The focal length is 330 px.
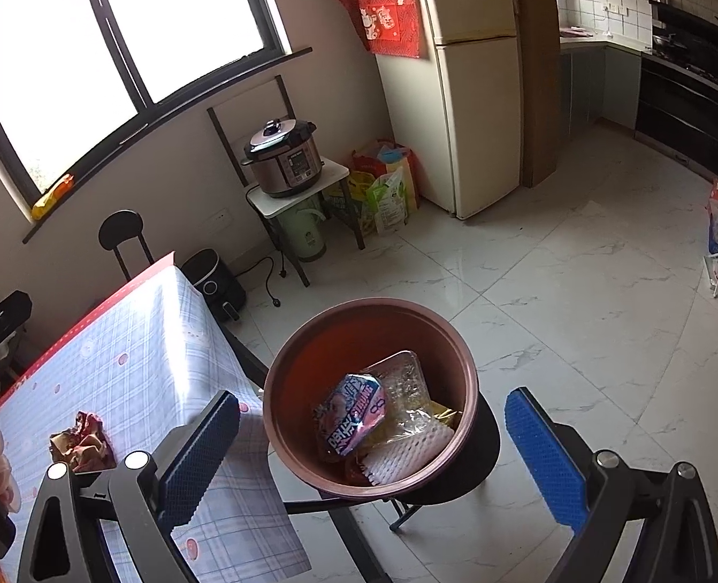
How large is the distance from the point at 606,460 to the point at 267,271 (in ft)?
5.528

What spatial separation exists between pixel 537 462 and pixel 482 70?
55.48 inches

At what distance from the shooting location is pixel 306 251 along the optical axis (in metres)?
1.556

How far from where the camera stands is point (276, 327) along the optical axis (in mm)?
1399

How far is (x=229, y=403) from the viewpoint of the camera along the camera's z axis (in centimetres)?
10.5

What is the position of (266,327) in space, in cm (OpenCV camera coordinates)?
(-41.1, 15.6, 141.5)

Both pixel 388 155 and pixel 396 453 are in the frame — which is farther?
pixel 388 155

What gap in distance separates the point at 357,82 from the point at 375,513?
71.83 inches

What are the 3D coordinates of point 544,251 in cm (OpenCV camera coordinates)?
(83.0, -18.4, 130.0)

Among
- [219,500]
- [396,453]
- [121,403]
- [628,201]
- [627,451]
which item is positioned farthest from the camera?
[628,201]

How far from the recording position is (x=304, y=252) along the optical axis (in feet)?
5.104

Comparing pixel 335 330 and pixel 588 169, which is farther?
pixel 588 169

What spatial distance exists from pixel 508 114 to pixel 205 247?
1605 millimetres

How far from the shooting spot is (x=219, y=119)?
120.7 cm

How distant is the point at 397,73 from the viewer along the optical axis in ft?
3.959

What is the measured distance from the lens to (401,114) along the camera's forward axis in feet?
4.572

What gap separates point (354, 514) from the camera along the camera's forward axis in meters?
0.838

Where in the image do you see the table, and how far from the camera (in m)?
[147, 337], 0.481 m
